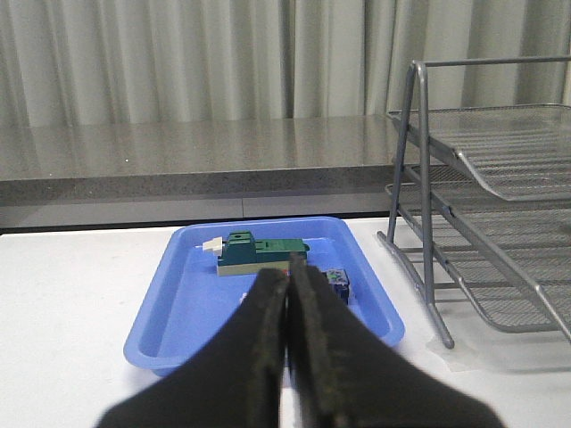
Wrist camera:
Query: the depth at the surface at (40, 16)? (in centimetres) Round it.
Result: approx. 120 cm
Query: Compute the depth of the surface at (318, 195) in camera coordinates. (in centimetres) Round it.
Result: approx. 75 cm
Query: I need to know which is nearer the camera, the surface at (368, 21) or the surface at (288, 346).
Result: the surface at (288, 346)
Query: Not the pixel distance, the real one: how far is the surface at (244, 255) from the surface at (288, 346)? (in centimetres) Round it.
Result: approx. 47 cm
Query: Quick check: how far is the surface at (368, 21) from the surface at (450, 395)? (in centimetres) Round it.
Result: approx. 129 cm
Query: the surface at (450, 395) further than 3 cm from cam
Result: yes
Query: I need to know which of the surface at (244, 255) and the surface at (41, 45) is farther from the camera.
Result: the surface at (41, 45)
